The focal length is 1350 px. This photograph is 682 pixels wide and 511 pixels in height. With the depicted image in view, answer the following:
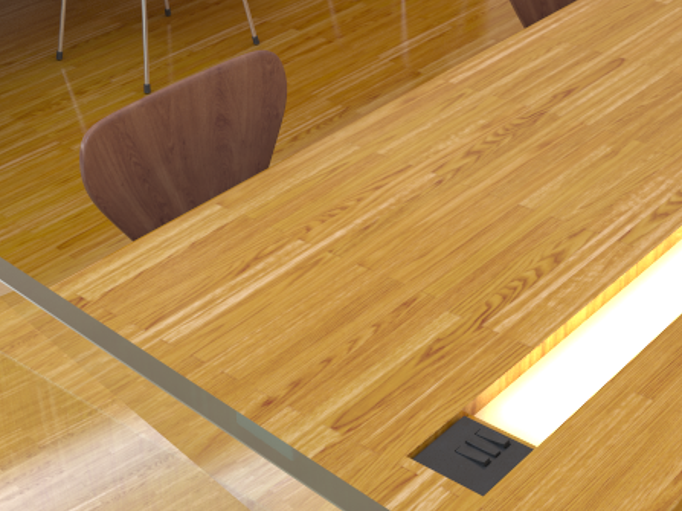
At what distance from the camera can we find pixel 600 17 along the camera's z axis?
90.3 inches

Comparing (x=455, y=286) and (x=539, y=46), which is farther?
(x=539, y=46)

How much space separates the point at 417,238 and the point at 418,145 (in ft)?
0.84

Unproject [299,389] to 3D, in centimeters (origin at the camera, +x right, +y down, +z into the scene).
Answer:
(-4, 14, 144)

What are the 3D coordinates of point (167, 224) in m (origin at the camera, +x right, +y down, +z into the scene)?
(-0.22, -0.04, 1.74)

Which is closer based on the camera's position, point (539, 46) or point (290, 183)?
point (290, 183)

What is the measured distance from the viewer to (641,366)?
4.76 ft

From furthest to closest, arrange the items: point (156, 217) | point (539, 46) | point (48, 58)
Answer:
point (48, 58), point (539, 46), point (156, 217)

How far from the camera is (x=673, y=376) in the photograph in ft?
4.71

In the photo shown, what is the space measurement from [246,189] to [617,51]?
2.36 feet

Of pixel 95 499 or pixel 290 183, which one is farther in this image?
pixel 290 183

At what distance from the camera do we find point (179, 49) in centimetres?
376

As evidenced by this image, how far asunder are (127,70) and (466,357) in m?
2.36

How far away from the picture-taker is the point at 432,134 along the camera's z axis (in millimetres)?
1931

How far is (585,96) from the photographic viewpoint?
2.02 metres

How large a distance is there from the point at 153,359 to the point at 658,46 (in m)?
1.27

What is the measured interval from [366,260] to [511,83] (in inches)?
21.9

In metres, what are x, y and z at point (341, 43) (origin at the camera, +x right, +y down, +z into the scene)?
(0.00, -0.60, 3.77)

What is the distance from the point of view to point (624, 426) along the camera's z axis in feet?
4.49

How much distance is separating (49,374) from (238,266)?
1.22 feet

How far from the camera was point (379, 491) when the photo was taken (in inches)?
51.1

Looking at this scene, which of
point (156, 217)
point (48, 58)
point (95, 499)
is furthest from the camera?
point (48, 58)

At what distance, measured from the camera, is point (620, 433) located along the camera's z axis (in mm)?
1359
